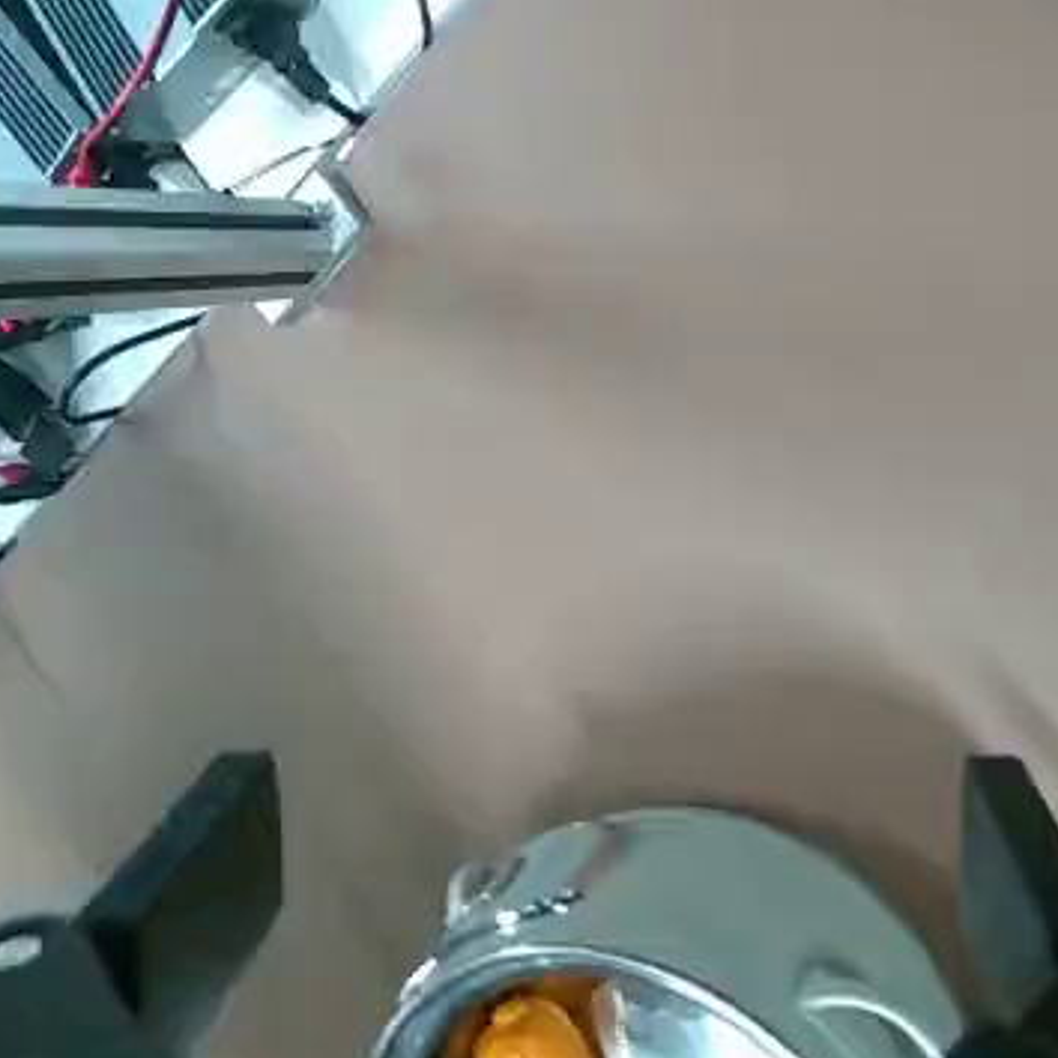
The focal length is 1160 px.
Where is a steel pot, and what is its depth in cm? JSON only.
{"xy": [709, 916], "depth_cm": 45.1}
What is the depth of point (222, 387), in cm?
63.1
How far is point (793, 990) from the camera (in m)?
0.422
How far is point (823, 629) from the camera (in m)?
0.522
